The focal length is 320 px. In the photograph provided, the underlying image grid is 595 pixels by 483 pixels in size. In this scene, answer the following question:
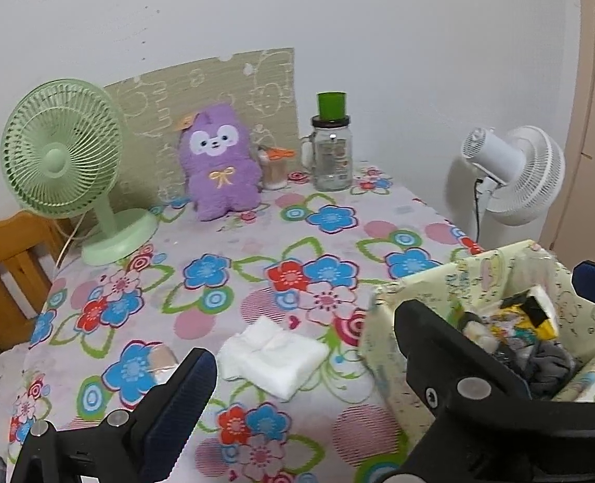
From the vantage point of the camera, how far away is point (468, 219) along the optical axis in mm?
975

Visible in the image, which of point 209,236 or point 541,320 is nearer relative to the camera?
point 541,320

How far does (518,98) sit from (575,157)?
379mm

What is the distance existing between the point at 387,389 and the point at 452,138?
77.9 centimetres

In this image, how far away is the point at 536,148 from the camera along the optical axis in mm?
612

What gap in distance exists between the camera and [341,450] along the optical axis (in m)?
0.22

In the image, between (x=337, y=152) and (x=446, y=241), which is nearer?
(x=446, y=241)

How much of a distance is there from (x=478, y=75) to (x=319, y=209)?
626mm

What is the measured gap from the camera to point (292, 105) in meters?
0.64

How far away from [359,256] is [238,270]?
0.17 metres

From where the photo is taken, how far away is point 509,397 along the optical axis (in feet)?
0.15

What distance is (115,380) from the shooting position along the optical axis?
0.30 m

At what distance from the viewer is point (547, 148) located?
576mm

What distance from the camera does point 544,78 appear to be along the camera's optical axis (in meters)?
0.74

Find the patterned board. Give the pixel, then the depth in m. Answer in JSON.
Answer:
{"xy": [212, 91], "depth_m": 0.581}

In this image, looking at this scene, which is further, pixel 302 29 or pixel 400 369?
pixel 302 29

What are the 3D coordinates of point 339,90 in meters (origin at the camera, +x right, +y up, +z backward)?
(0.085, 0.338, -0.651)

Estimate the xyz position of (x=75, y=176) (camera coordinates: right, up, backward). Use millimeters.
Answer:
(-323, 98, -375)
